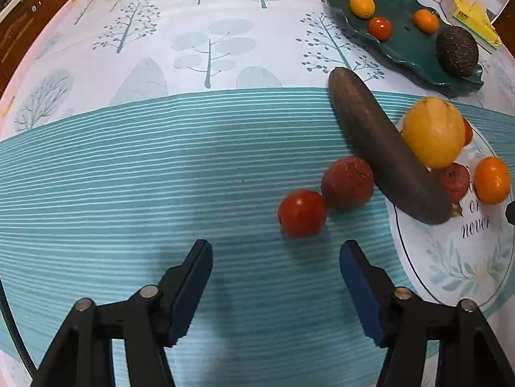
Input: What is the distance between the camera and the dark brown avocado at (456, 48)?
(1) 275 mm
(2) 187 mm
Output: 2
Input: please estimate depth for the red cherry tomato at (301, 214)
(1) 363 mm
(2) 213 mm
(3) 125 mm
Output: 3
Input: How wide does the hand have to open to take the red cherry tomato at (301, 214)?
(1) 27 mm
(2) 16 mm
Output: 1
